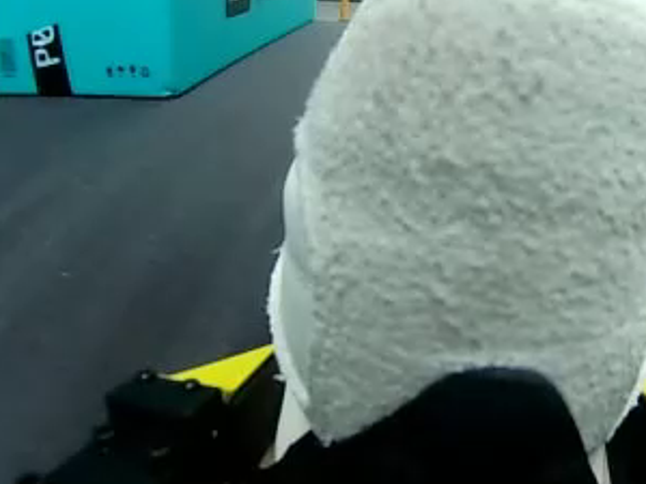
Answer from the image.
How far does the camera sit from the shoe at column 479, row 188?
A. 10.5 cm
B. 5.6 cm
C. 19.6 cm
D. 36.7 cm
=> B. 5.6 cm
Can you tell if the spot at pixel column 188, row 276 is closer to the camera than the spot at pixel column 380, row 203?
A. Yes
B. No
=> B. No
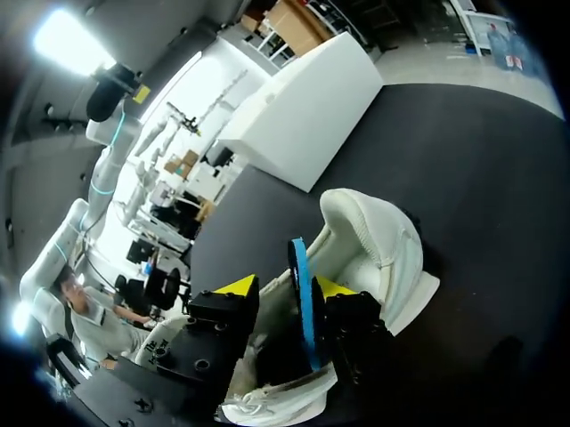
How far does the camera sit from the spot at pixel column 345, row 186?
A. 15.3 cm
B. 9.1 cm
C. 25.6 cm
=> C. 25.6 cm
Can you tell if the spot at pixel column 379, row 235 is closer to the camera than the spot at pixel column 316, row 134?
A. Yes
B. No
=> A. Yes
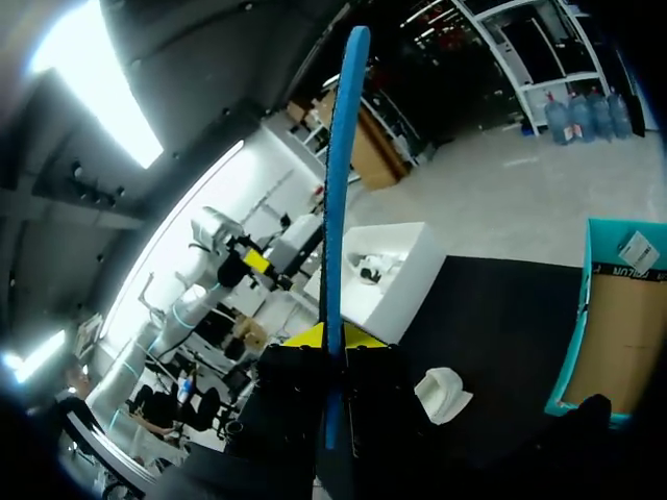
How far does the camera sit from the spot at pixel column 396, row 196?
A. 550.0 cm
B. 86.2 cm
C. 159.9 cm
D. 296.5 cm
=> D. 296.5 cm
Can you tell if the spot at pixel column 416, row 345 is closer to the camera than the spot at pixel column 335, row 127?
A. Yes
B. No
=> B. No
